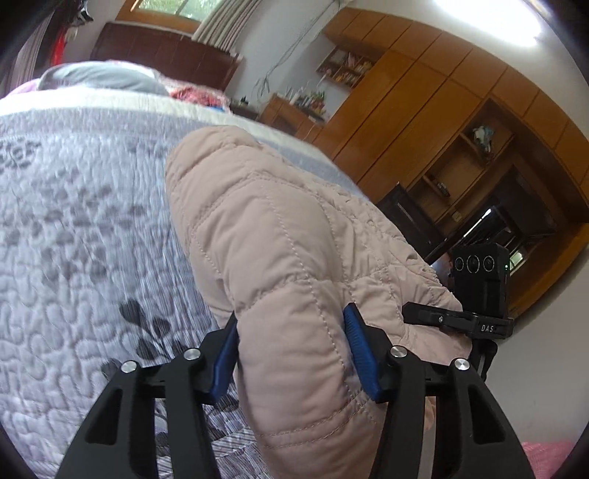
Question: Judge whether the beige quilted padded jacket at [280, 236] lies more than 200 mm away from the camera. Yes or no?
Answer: No.

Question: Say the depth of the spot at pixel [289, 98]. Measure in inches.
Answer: 102.9 in.

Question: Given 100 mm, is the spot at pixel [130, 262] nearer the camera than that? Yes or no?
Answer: No.

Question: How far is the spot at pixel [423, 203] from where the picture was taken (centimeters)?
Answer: 174.4 cm.

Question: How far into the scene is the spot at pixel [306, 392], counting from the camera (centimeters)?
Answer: 7.6 cm.

